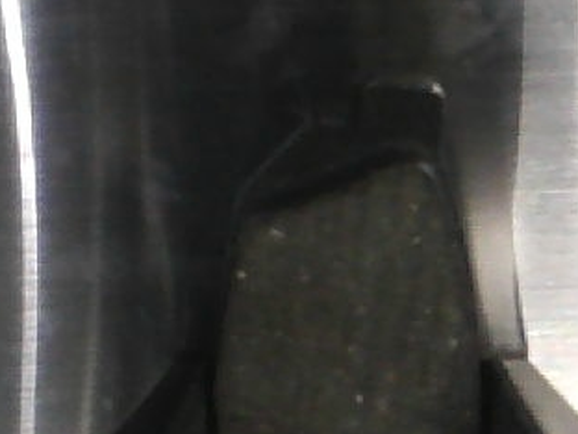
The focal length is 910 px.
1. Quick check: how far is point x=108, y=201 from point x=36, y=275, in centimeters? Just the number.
1.5
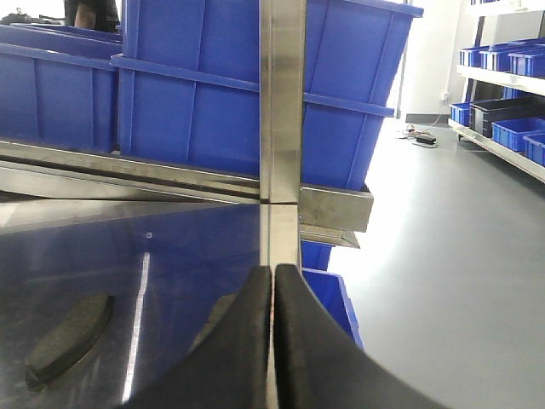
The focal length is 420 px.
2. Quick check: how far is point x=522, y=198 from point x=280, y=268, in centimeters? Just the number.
356.4
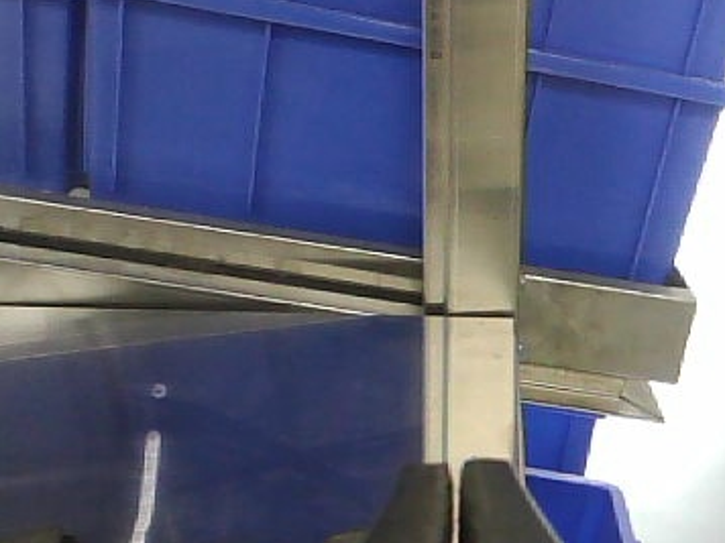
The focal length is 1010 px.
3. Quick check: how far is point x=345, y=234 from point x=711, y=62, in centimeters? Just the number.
29.2
